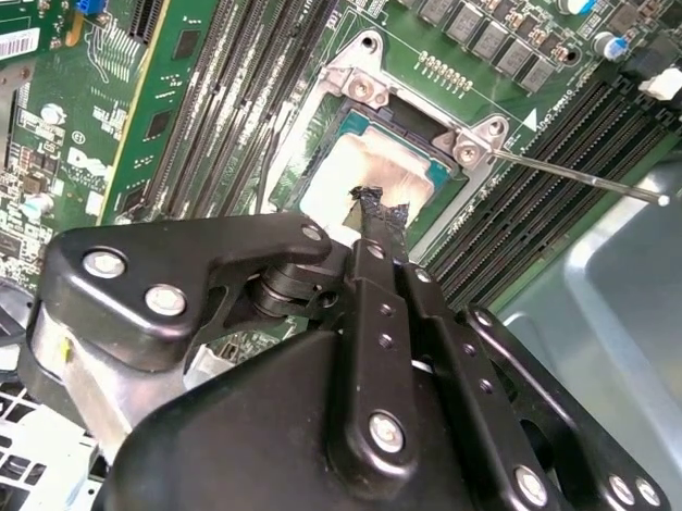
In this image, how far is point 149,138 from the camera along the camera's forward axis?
0.149 m

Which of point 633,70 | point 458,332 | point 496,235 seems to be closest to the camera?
point 458,332

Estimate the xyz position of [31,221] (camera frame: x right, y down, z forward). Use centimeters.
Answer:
(-14.2, -1.6, 19.5)

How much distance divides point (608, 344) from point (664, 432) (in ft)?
0.115

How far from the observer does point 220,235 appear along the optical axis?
0.094 m

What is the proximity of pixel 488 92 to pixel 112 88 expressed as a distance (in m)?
0.138

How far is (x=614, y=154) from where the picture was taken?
162mm

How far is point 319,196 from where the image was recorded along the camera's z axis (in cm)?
17.2

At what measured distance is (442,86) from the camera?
0.153 m

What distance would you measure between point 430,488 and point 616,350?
119mm

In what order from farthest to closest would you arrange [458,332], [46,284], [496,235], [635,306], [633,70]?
[496,235], [635,306], [633,70], [458,332], [46,284]

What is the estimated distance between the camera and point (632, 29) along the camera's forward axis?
0.459ft

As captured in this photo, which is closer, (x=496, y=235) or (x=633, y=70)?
(x=633, y=70)

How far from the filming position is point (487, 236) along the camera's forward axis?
185 mm

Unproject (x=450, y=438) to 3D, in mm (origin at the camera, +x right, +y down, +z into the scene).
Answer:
(20, 33, 77)

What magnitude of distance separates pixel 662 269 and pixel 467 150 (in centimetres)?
8.0

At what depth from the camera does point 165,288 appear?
7.2 cm

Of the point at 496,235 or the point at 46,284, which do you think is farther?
the point at 496,235

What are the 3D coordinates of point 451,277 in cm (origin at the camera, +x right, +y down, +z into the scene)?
(5.1, 1.0, 19.8)

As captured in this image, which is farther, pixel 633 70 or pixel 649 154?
pixel 649 154

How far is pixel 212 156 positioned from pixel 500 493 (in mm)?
149

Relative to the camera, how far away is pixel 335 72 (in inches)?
5.93

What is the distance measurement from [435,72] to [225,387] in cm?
13.0
